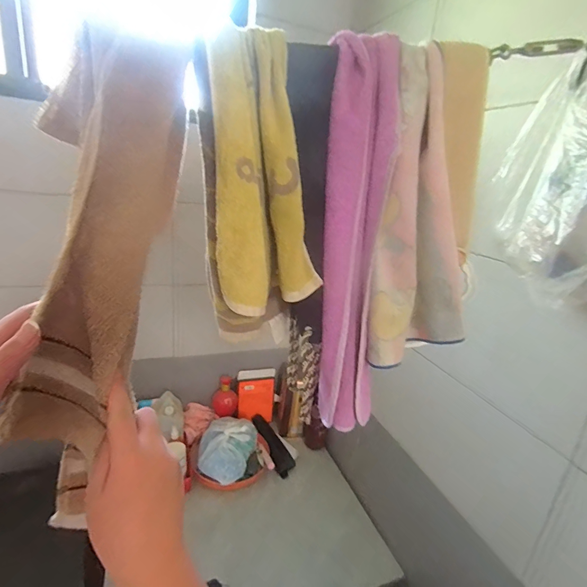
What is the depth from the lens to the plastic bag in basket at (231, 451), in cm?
131.4
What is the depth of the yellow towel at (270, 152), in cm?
40.6
